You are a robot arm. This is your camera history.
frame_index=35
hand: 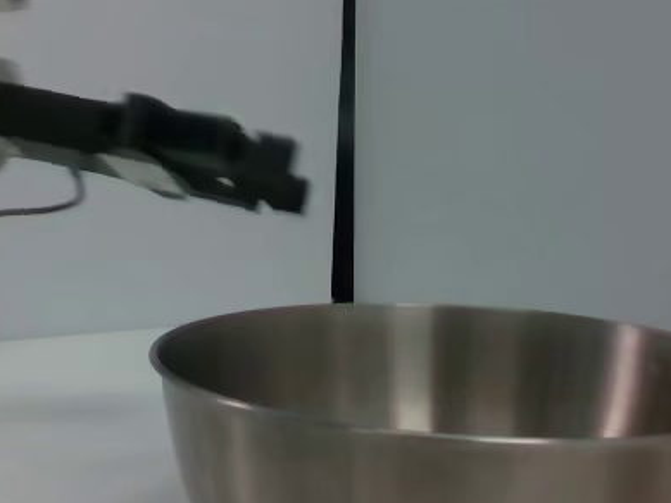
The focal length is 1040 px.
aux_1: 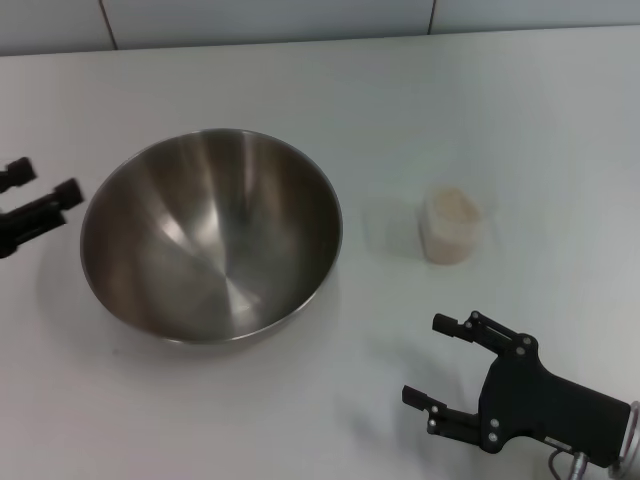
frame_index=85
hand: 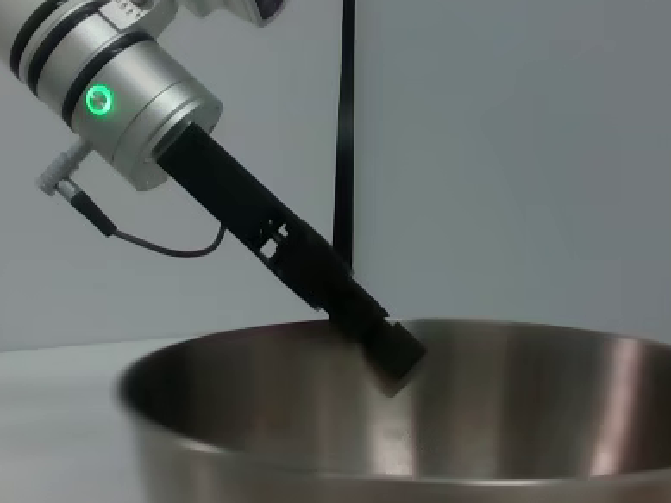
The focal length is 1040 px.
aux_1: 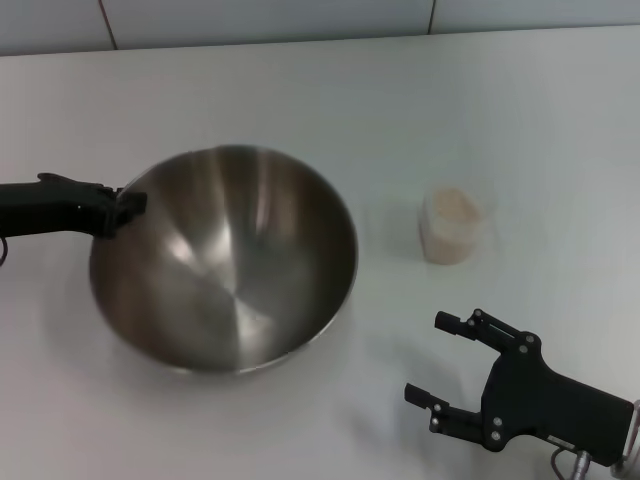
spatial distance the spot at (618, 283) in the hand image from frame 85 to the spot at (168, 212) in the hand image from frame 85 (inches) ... 15.1
